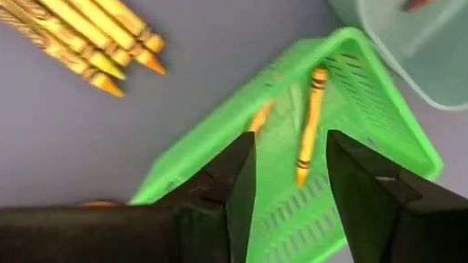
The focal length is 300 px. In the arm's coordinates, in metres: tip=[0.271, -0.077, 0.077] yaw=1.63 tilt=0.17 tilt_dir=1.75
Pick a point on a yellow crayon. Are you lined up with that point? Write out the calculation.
Yellow crayon: pixel (320, 72)
Going straight down, the gripper lands at: (258, 85)
Error right in the image ~ 0.039 m
Error up in the image ~ 0.008 m
Image right, in the arm's axes = (cos(yaw), sin(yaw)) = (cos(1.63), sin(1.63)) = (-0.059, 0.998)
Image up, in the arm's axes = (-sin(yaw), cos(yaw)) = (-0.998, -0.059)
Move = error right * image right + error up * image up = 0.039 * (-0.059, 0.998) + 0.008 * (-0.998, -0.059) = (-0.010, 0.038) m
Goal = tip + move = (0.271, -0.077) + (-0.010, 0.038) = (0.261, -0.039) m
Length of the move = sqrt((-0.010)**2 + 0.038**2) = 0.039 m
Lined up (within 0.02 m)? 0.039 >= 0.02, so no
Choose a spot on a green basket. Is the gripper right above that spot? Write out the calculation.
Green basket: pixel (297, 235)
Going straight down, the gripper lands at: (258, 85)
Error right in the image ~ 0.021 m
Error up in the image ~ -0.098 m
Image right, in the arm's axes = (cos(yaw), sin(yaw)) = (cos(1.63), sin(1.63)) = (-0.059, 0.998)
Image up, in the arm's axes = (-sin(yaw), cos(yaw)) = (-0.998, -0.059)
Move = error right * image right + error up * image up = 0.021 * (-0.059, 0.998) + (-0.098) * (-0.998, -0.059) = (0.097, 0.027) m
Goal = tip + move = (0.271, -0.077) + (0.097, 0.027) = (0.368, -0.050) m
Length of the move = sqrt(0.097**2 + 0.027**2) = 0.101 m
Lined up (within 0.02 m)? 0.101 >= 0.02, so no
